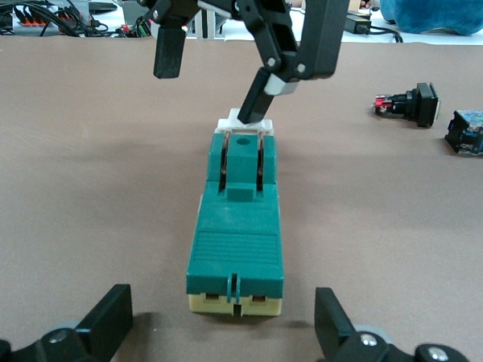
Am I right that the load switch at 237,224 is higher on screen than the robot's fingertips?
yes
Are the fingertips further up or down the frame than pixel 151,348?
up
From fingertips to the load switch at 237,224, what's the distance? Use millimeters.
44 mm
